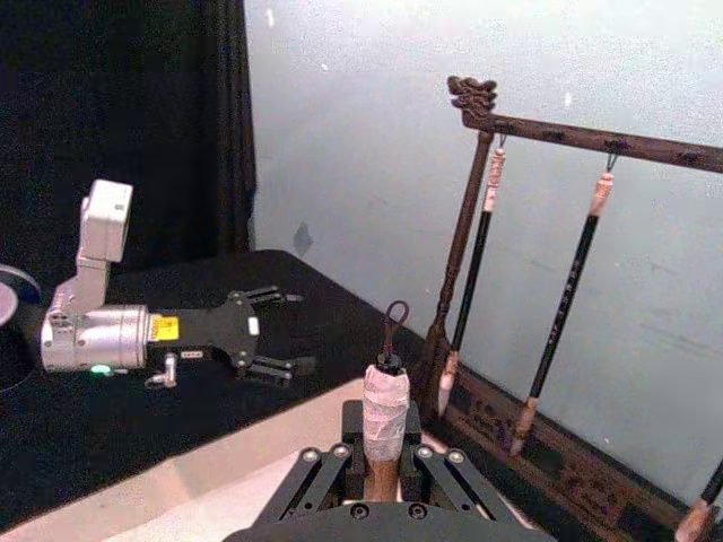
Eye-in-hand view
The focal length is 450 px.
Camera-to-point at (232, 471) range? 43.2 centimeters.
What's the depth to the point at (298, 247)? 93.8 centimeters.
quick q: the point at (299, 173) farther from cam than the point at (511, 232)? Yes.
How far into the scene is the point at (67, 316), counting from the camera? 34.6 centimeters.
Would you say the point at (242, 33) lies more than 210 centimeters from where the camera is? No.
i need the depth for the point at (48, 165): 78.9 centimeters.
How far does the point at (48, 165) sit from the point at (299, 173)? 44.9 centimeters.
